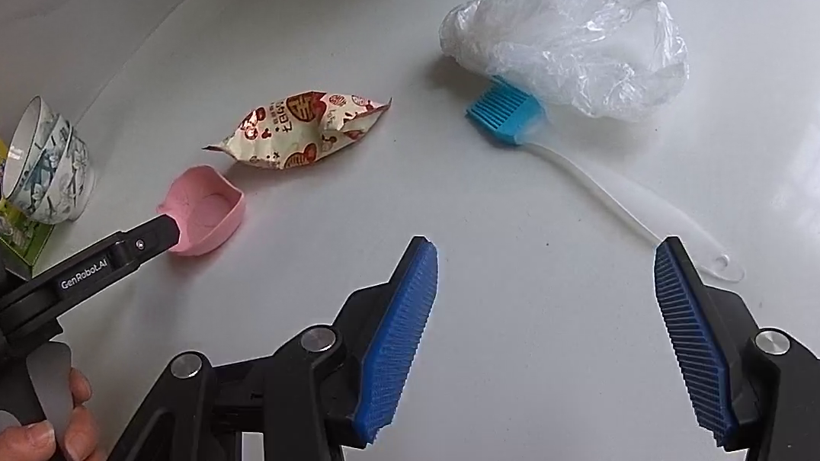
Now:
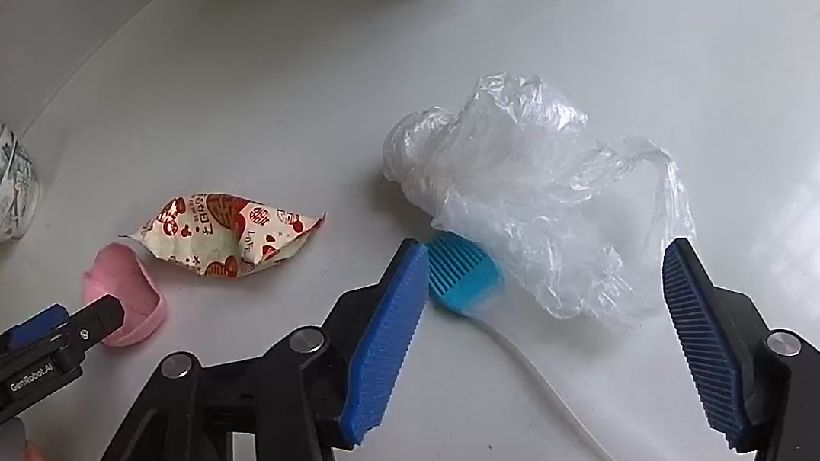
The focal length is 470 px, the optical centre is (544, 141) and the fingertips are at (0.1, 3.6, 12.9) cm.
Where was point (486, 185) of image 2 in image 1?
[525, 32]
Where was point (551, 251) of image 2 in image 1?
[579, 69]
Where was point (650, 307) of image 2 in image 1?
[661, 97]
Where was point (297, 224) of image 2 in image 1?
[369, 106]
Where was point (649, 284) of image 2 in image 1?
[657, 83]
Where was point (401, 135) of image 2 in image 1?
[454, 16]
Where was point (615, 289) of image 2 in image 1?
[631, 88]
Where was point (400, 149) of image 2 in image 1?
[454, 26]
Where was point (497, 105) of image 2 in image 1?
out of view
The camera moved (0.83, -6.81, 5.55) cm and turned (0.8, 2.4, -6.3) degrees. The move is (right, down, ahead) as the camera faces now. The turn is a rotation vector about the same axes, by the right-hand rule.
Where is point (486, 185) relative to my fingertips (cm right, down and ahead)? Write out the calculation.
Same point in image 1: (525, 32)
Lens distortion: small
With the camera's turn undone = (525, 32) rotated by (-0.8, -2.4, 6.3) degrees = (517, 36)
Parallax in y = 36 - 185 = -149 px
Pixels from centre = 36 - 141 = -105 px
Depth = (focal length * move down - pixels from centre * move ahead) / parallax = (470 * (-6.81) - (-105) * 5.55) / (-149) = (-3200.7 - (-582.75)) / (-149) = -2617.95 / (-149) = 17.6 cm
Right of the camera = (x - centre x) * depth / focal length = (486 - 544) * 17.6 / 470 = -2.2 cm
Down from the camera = (y - centre y) * depth / focal length = (185 - 141) * 17.6 / 470 = 1.6 cm
From the fingertips = (right, down, depth) - fingertips = (-2.2, 1.6, 17.6) - (0.1, 3.6, 12.9) = (-2.3, -2.0, 4.7) cm
Would closing now pinch that exact spot? no
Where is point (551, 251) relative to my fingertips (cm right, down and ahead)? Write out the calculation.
Same point in image 1: (579, 69)
Lens distortion: small
With the camera's turn undone = (579, 69) rotated by (-0.8, -2.4, 6.3) degrees = (567, 79)
Parallax in y = 79 - 251 = -172 px
Pixels from centre = 79 - 141 = -62 px
Depth = (focal length * move down - pixels from centre * move ahead) / parallax = (470 * (-6.81) - (-62) * 5.55) / (-172) = (-3200.7 - (-344.1)) / (-172) = -2856.6 / (-172) = 16.6 cm
Right of the camera = (x - centre x) * depth / focal length = (551 - 544) * 16.6 / 470 = 0.2 cm
Down from the camera = (y - centre y) * depth / focal length = (251 - 141) * 16.6 / 470 = 3.9 cm
From the fingertips = (right, down, depth) - fingertips = (0.2, 3.9, 16.6) - (0.1, 3.6, 12.9) = (0.1, 0.3, 3.7) cm
Would closing now pinch that exact spot? no
